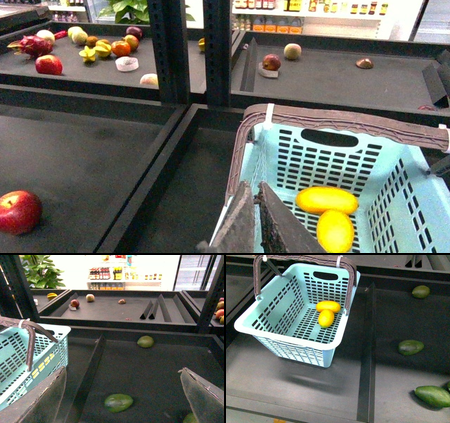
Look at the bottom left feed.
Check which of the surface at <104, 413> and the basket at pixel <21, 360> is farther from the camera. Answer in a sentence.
Out of the surface at <104, 413> and the basket at pixel <21, 360>, the one further from the camera is the basket at pixel <21, 360>.
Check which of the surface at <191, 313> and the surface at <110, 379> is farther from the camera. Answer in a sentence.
Out of the surface at <191, 313> and the surface at <110, 379>, the one further from the camera is the surface at <191, 313>.
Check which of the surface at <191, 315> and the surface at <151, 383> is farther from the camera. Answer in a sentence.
Out of the surface at <191, 315> and the surface at <151, 383>, the one further from the camera is the surface at <191, 315>.
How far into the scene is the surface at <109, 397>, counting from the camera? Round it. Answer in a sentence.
From the lens, the surface at <109, 397> is about 0.49 metres away.
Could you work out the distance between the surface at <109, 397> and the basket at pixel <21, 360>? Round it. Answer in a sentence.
The vector from the surface at <109, 397> to the basket at pixel <21, 360> has a length of 0.46 metres.
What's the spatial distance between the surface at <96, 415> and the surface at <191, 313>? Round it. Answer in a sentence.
Measured in 3D, the distance from the surface at <96, 415> to the surface at <191, 313> is 0.92 metres.
